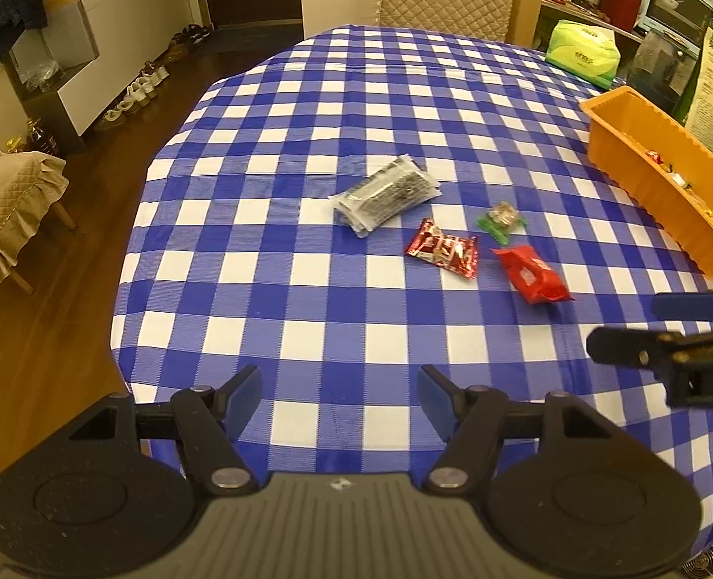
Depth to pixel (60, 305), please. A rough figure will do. 107 cm
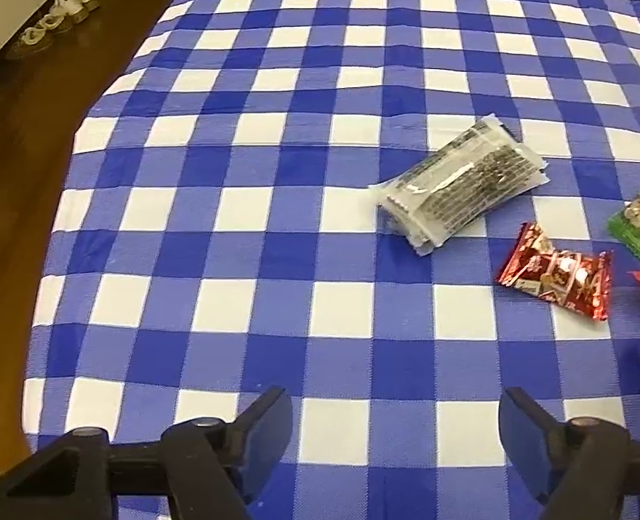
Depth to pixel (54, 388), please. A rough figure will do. 24 cm
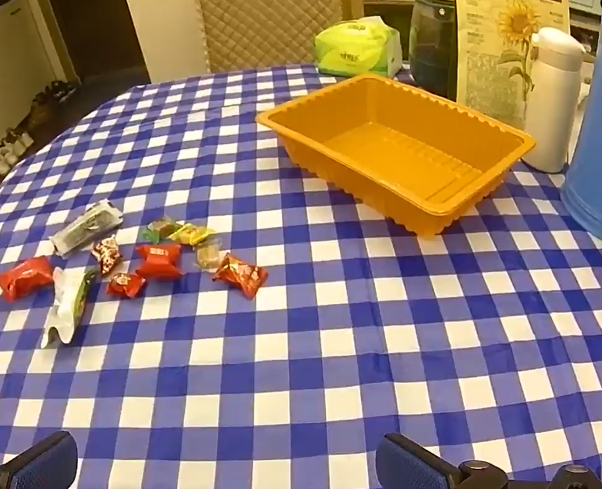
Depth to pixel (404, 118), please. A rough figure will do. 62 cm
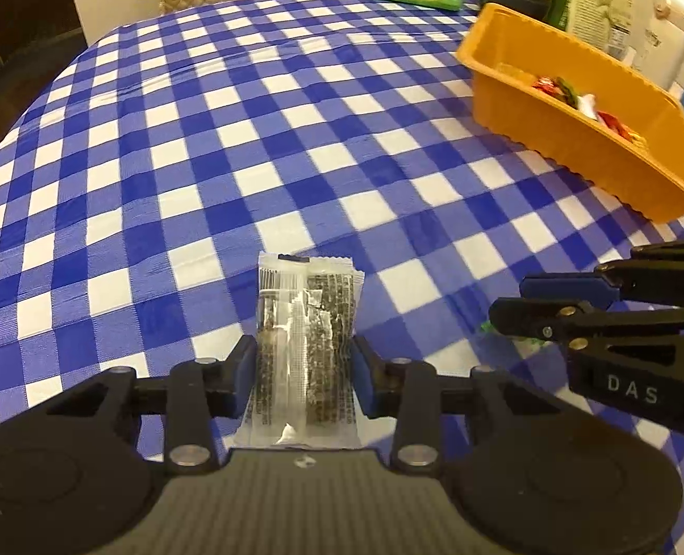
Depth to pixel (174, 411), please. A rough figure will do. 7 cm
